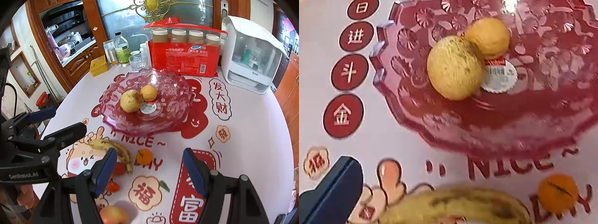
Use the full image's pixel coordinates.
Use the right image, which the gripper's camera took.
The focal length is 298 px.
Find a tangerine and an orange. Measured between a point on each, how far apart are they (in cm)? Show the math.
Tangerine: at (558, 191), depth: about 24.9 cm
Orange: at (491, 36), depth: about 34.5 cm
Offset across the image: about 16.1 cm
Depth offset = 34.5 - 24.9 = 9.6 cm
Straight-line distance = sqrt(offset across the image^2 + depth offset^2) = sqrt(16.1^2 + 9.6^2) = 18.7 cm
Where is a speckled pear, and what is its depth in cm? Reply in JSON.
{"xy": [455, 67], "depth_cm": 29.8}
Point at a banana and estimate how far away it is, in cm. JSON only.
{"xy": [461, 209], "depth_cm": 24.2}
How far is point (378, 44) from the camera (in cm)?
30.8
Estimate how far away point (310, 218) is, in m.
0.069
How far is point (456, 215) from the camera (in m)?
0.242
